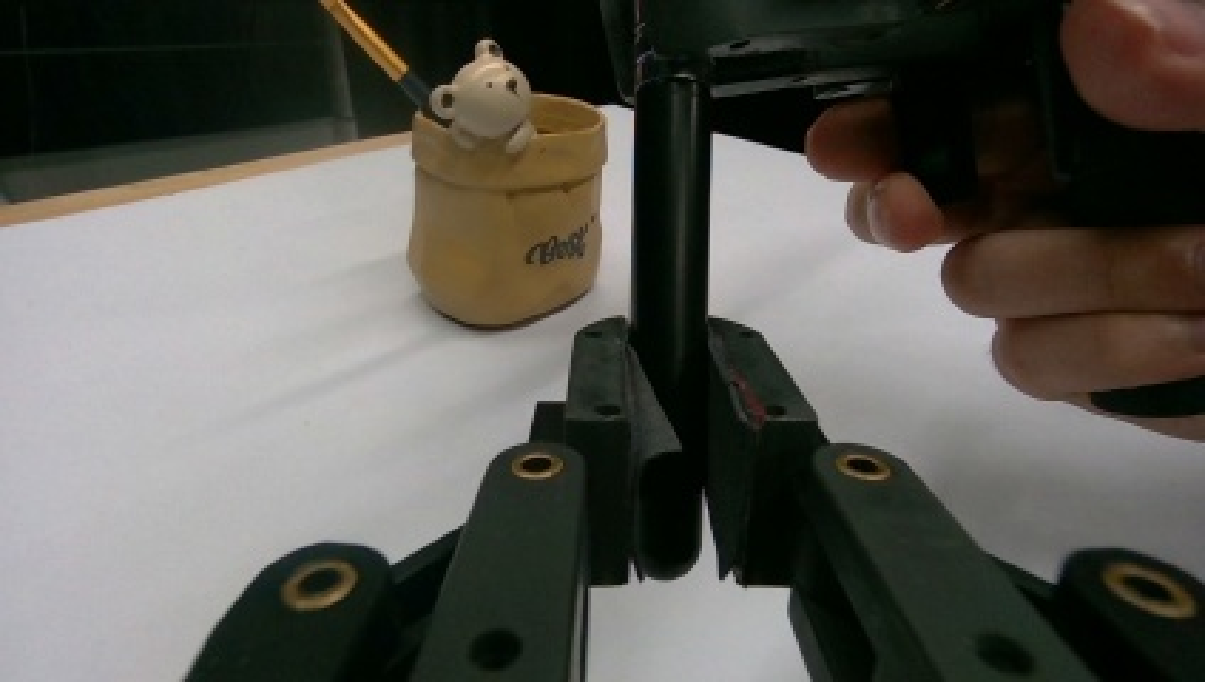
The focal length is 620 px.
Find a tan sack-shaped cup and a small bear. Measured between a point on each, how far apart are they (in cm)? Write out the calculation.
Tan sack-shaped cup: pixel (507, 228), depth ≈ 23.0 cm
Small bear: pixel (484, 103), depth ≈ 19.9 cm
Offset in the image plane ≈ 3.5 cm
Depth offset = 23.0 - 19.9 = 3.1 cm
Total distance = √(offset in the image plane² + depth offset²) = √(3.5² + 3.1²) = 4.7 cm
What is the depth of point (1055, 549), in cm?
17.7
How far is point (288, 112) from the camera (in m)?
1.56
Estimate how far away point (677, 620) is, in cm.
15.1
